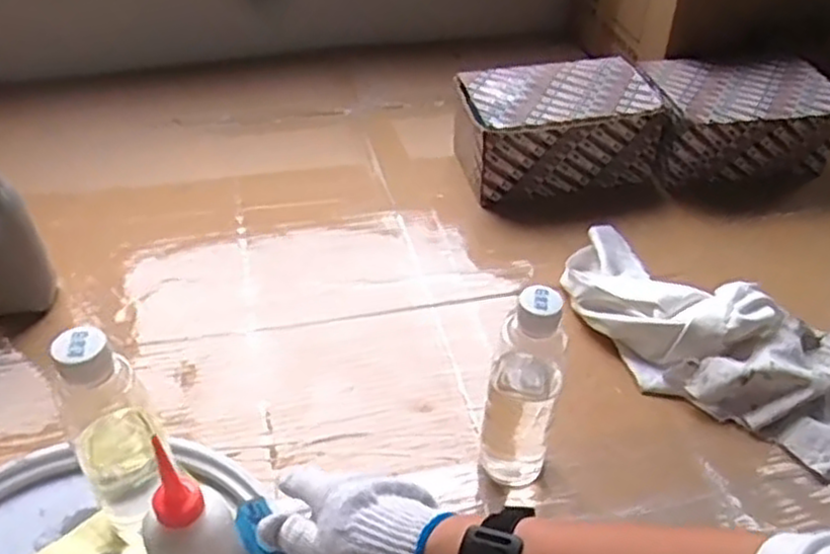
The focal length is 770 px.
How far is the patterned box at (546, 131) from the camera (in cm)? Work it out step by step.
Opposite edges: (454, 141), (665, 114)
Real size ≈ 27.3 cm
Size in pixels = sqrt((665 - 454)^2 + (141 - 114)^2) = 213 px
Distance from the camera = focal length * real size / size in pixels = 770 * 27.3 / 213 = 98.7 cm
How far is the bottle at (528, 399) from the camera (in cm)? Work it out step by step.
Opposite edges: (547, 285), (501, 485)
Real size ≈ 16.2 cm
Size in pixels = sqrt((547 - 501)^2 + (485 - 285)^2) = 205 px
Distance from the camera = focal length * real size / size in pixels = 770 * 16.2 / 205 = 60.8 cm
